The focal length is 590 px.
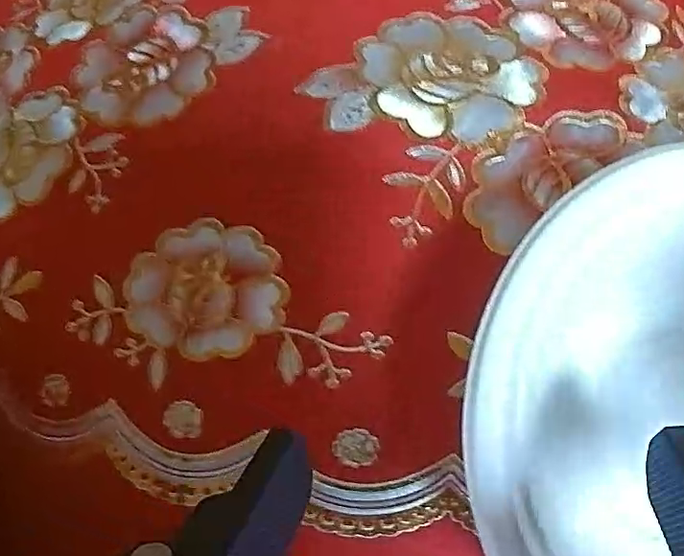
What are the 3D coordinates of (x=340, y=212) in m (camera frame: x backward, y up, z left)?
(-0.175, 0.019, 0.001)

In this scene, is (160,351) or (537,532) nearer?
(537,532)

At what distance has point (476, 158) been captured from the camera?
174 mm

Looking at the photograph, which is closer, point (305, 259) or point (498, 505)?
point (498, 505)

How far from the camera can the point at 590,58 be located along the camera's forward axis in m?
0.181

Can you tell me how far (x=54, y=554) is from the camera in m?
0.155

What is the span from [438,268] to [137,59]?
0.141 m

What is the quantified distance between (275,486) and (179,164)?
0.398 feet

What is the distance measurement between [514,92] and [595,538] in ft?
0.451

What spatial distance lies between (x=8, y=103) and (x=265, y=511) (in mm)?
208

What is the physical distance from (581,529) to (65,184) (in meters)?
0.197

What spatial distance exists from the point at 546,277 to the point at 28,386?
6.32 inches

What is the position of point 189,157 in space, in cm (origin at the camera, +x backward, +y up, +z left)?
(-18.9, 3.9, 5.1)

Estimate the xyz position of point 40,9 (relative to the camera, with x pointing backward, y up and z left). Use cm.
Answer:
(-23.3, 12.2, 14.9)

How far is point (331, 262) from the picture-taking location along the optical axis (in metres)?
0.170

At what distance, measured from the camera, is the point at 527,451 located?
0.107 m

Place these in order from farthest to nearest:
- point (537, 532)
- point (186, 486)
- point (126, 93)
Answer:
1. point (126, 93)
2. point (186, 486)
3. point (537, 532)

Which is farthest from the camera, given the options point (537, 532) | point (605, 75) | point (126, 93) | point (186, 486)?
point (126, 93)

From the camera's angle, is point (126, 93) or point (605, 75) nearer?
point (605, 75)

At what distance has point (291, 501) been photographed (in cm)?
10.7

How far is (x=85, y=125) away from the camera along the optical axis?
20.1 cm

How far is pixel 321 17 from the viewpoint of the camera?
0.201 m

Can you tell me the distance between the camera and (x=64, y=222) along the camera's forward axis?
189 millimetres
